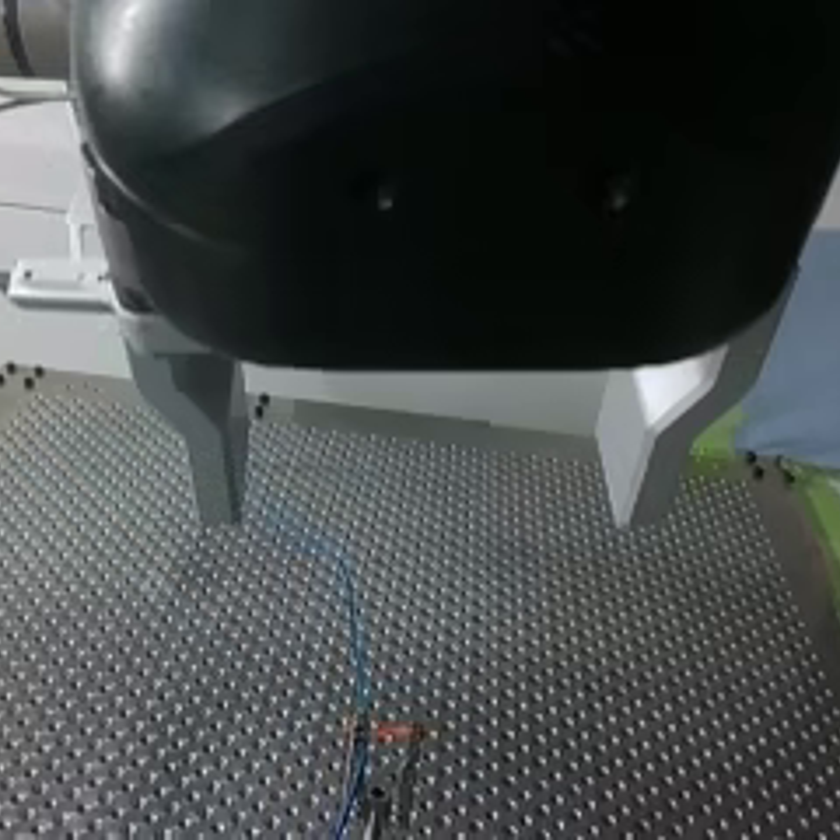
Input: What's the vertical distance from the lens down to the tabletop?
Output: Roughly 51.3 cm.
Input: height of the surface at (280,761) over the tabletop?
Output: Roughly 0.0 cm.
